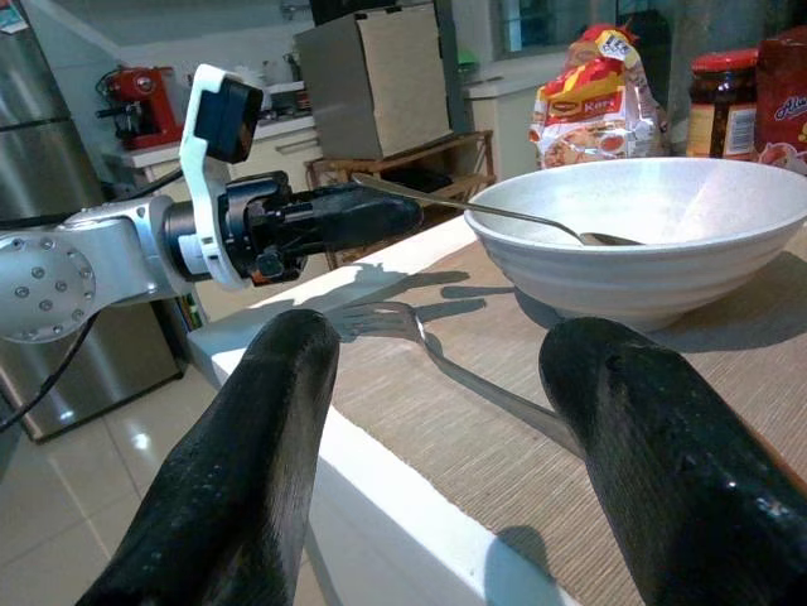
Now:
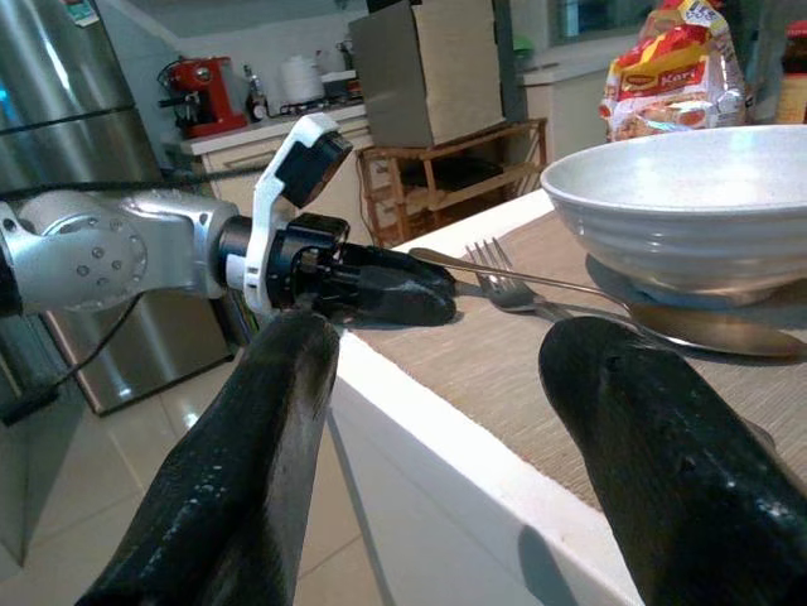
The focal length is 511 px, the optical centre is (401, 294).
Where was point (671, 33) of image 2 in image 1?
[591, 64]
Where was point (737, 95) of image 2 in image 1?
[651, 123]
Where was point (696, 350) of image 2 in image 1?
hidden
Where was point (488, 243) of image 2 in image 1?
[421, 269]
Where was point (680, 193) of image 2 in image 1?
[597, 220]
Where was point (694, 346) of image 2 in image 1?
hidden
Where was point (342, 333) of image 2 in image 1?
hidden
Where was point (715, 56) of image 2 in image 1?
[630, 87]
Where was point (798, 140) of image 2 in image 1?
[698, 172]
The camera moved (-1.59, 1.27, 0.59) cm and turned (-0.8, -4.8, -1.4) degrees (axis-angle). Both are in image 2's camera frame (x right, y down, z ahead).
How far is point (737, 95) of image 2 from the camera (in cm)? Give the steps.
Match in image 1: (651, 123)
Lens distortion: small
With the camera's turn undone = (651, 123) rotated by (0.8, 4.8, 1.4) degrees = (712, 114)
Parallax in x = 712 - 737 = -25 px
Pixels from centre = 712 - 401 = 311 px
Depth = (focal length * move right - pixels from centre * move ahead) / parallax = (511 * (-1.59) - 311 * 0.59) / (-25) = (-812.49 - 183.49) / (-25) = -995.98 / (-25) = 39.8 cm
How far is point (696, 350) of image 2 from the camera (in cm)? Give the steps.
Match in image 1: hidden, so can't triangulate
Depth by eye ~ 21.3 cm
